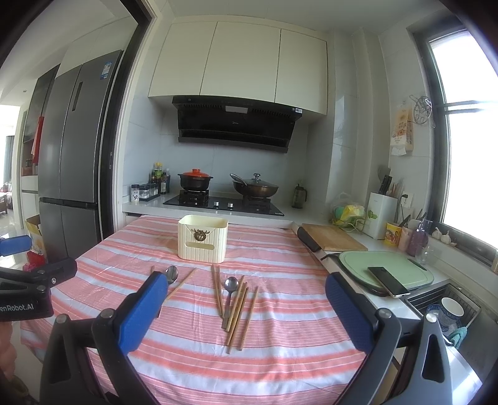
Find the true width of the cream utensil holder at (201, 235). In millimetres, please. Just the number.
160
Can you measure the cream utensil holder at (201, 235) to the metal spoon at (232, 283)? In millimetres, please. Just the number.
187
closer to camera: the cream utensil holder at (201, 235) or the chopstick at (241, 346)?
chopstick
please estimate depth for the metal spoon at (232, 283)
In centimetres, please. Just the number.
49.2
